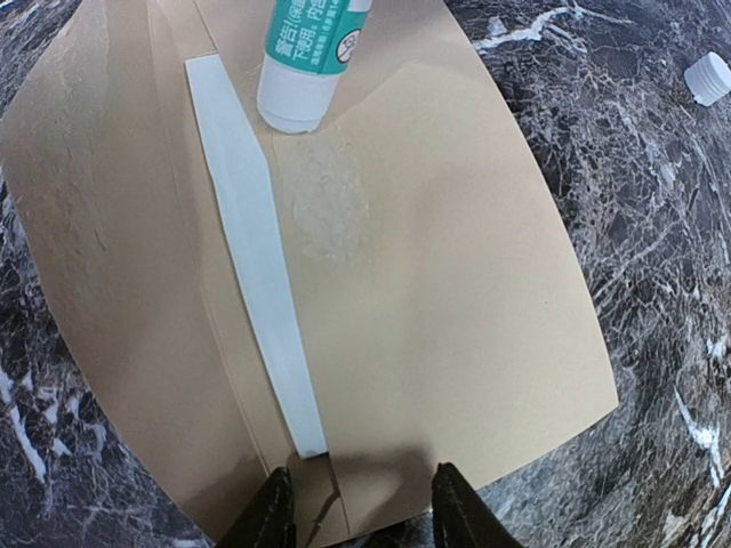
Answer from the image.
If you tore the picture into two strips with a vertical tear separating the white strip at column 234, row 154 from the envelope, which strip would the white strip be on, the right or left strip?
A. left
B. right
A.
If this photo were rotated 90 degrees counterclockwise, would the envelope be above or below the white strip?
A. above
B. below
A.
If this picture were rotated 90 degrees clockwise, which of the envelope or the white strip would be further left?
A. the envelope
B. the white strip
A.
Scanning the photo from top to bottom, do you reach the envelope before the white strip?
A. no
B. yes
A.
